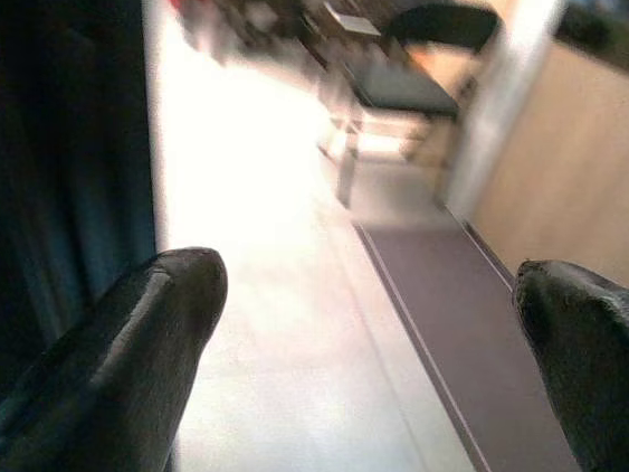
Query: Depth reading at the surface at (145, 285)?
[1] 13 inches [2] 1 inch [3] 3 inches [4] 6 inches
Result: 3
Query: Depth reading at the surface at (459, 419)?
[1] 40 inches [2] 78 inches
Result: 1
Query: Depth reading at the surface at (143, 277)?
[1] 6 inches [2] 2 inches [3] 1 inch [4] 3 inches
Result: 4
Query: Depth reading at the surface at (606, 356)? Roughly is fine.
Result: 3 inches
Query: Depth reading at the surface at (551, 341)?
[1] 3 inches [2] 2 inches
Result: 1
Query: Depth reading at the surface at (154, 452)?
[1] 5 inches [2] 2 inches [3] 8 inches [4] 3 inches
Result: 4
Query: Tell me how far into the scene the surface at (167, 394) sits, measured from the camera.
[1] 6 inches [2] 13 inches [3] 27 inches [4] 3 inches
Result: 4
